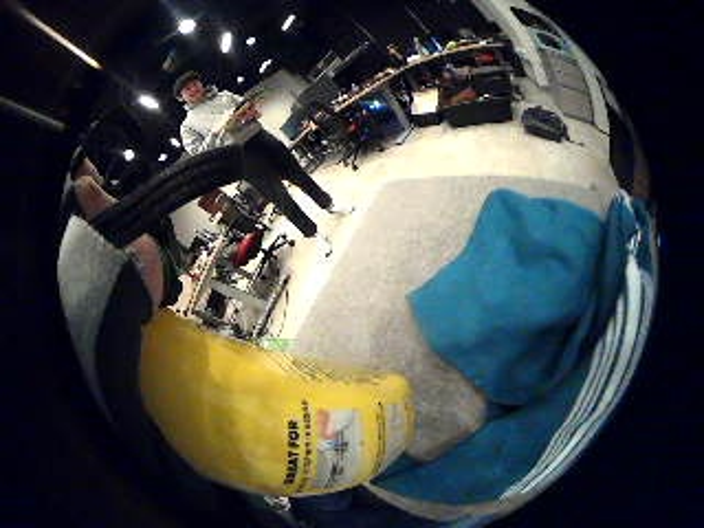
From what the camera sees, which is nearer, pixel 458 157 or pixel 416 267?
pixel 416 267

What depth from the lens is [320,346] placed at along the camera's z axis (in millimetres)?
228

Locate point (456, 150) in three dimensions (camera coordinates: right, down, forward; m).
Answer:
(0.767, -0.804, 1.024)

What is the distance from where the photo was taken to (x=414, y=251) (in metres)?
0.22

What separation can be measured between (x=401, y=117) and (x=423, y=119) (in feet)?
0.84

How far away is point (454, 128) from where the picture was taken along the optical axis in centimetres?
112.9

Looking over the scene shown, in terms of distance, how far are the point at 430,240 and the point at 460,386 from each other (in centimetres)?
17.2

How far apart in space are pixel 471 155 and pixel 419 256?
123.8cm

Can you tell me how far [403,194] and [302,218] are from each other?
1.15 meters

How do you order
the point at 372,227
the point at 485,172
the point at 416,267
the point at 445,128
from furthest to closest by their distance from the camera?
the point at 445,128 > the point at 485,172 > the point at 372,227 > the point at 416,267

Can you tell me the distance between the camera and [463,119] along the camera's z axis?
995mm

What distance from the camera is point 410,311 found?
0.588 feet

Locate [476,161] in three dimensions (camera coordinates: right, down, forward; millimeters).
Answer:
(806, -629, 871)

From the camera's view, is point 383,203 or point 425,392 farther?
point 383,203

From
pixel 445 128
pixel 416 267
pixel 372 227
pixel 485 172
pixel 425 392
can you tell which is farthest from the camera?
pixel 445 128

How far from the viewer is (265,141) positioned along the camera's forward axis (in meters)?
0.91

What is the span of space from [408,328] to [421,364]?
0.04m

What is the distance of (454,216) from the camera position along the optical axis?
20.3 cm

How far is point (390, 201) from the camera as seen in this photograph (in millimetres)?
302

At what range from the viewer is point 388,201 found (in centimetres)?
30.6

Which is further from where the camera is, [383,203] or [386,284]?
[383,203]

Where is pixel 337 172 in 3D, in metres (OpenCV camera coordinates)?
(-0.290, -1.214, 2.302)

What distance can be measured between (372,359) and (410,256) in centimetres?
14.0
